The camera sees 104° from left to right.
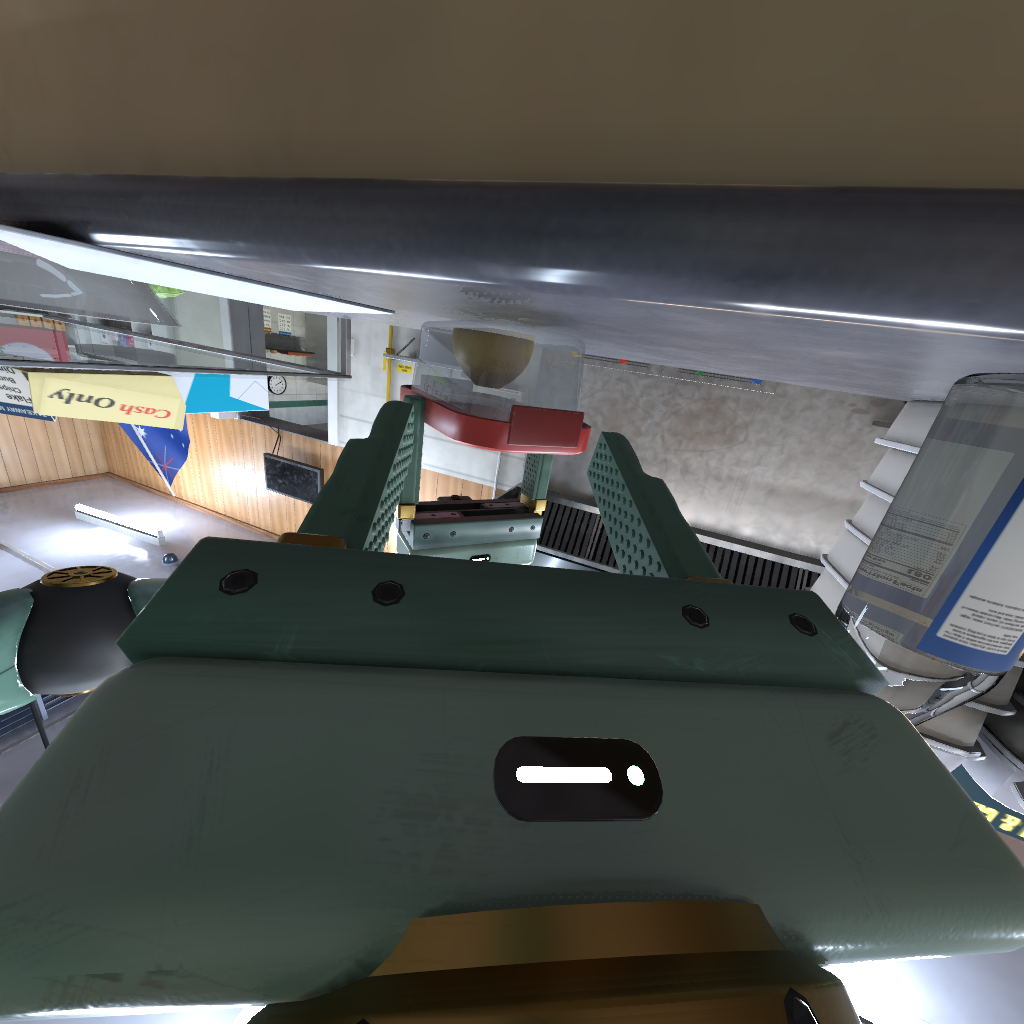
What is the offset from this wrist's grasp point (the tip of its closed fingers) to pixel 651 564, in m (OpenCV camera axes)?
(0.038, 0.041, -0.049)

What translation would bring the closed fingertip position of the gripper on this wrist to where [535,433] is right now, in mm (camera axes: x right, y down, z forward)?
(16, -18, 75)

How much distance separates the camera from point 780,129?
15.9cm

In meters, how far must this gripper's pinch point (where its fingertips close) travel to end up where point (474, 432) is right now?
0.073

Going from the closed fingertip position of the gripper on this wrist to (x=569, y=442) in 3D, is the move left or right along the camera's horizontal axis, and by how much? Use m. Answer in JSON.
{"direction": "right", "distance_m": 0.037}

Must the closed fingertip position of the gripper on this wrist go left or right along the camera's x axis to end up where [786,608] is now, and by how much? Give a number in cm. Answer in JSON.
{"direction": "right", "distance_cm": 5.2}

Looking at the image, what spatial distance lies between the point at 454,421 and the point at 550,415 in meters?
0.055

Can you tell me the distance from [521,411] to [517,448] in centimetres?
2.1

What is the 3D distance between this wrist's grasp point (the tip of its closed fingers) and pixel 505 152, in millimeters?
160

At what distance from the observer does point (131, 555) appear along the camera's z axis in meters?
3.038

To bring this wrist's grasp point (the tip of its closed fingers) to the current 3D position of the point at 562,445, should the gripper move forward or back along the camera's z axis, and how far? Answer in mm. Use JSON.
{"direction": "forward", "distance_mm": 88}

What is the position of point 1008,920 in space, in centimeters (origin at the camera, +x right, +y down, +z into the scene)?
(5.3, 4.4, 4.2)

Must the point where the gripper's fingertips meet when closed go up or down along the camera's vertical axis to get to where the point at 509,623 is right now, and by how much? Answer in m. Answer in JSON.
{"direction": "down", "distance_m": 0.044}

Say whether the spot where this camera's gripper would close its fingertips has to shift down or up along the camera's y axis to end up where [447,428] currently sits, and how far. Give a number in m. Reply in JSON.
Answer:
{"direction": "up", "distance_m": 0.022}

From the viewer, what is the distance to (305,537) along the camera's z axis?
0.077m

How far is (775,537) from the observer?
2.128 metres

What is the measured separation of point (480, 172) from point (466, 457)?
250.1 cm

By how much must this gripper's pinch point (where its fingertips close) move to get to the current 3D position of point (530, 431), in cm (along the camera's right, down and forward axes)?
(1.3, -1.8, 7.3)

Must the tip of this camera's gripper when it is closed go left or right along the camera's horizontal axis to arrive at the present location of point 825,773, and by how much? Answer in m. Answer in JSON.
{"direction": "right", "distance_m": 0.041}

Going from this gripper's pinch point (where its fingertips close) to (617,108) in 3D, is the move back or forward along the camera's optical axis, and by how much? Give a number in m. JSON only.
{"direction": "forward", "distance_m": 0.026}
